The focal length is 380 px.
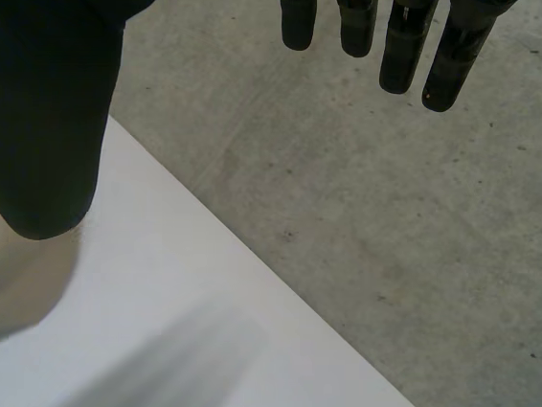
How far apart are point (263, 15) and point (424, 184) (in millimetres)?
421

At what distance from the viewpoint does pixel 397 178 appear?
0.644 m

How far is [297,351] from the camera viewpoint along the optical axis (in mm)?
590

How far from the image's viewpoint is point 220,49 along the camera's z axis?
2.369 feet

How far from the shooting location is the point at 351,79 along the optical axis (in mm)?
649

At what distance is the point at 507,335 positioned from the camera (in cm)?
61.6

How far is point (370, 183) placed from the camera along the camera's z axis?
0.660 m

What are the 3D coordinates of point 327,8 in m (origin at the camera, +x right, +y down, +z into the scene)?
(0.099, -0.344, 0.649)

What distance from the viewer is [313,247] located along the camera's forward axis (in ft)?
2.320

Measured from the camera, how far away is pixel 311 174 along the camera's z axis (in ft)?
2.272

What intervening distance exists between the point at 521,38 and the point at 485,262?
0.358m

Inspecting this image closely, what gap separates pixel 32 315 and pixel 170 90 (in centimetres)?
52.3

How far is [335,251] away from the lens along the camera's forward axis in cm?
69.5

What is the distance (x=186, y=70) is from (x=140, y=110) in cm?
13.5

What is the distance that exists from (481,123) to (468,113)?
2.5 cm

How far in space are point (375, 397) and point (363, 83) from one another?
53.1 cm

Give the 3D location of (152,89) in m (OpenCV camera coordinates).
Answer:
(-0.245, -0.237, 0.781)

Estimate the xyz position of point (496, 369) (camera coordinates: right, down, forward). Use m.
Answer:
(0.380, 0.279, 0.627)
